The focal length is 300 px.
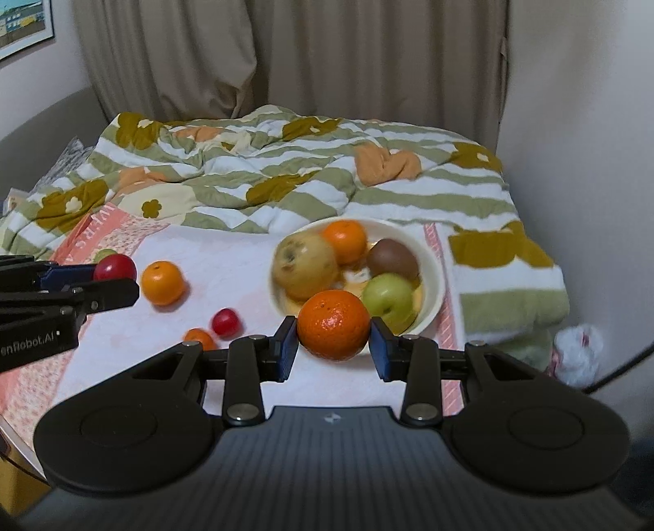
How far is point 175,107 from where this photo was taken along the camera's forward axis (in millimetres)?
1264

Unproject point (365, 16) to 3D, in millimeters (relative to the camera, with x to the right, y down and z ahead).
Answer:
(145, -980, 990)

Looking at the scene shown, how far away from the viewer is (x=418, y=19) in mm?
963

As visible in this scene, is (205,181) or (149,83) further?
(149,83)

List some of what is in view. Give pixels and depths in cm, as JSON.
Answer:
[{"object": "small red fruit", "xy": [225, 322], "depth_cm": 30.3}, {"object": "brown kiwi", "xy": [393, 257], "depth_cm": 33.7}, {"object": "white plastic bag", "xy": [578, 353], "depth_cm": 50.4}, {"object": "green apple", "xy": [388, 300], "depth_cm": 28.5}, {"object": "yellow pear", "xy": [305, 266], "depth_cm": 30.3}, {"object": "bowl", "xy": [435, 286], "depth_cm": 32.1}]

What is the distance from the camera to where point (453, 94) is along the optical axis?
1.199 meters

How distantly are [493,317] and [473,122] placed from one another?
1.151 metres

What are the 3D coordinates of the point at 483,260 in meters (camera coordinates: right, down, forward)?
(0.281, 0.017, 0.513)

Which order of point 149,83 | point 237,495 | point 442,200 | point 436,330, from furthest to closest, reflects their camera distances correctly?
1. point 149,83
2. point 442,200
3. point 436,330
4. point 237,495

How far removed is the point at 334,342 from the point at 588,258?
31.32 inches

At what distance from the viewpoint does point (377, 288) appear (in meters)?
0.294

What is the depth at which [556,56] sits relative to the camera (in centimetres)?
58.8

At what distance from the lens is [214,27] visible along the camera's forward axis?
38.56 inches

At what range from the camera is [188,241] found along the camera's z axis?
1.417 ft

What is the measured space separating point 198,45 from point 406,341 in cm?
148.5

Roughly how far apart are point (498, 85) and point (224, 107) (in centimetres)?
126.1

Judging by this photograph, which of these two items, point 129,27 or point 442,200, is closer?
point 442,200

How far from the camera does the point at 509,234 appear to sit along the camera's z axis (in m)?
0.543
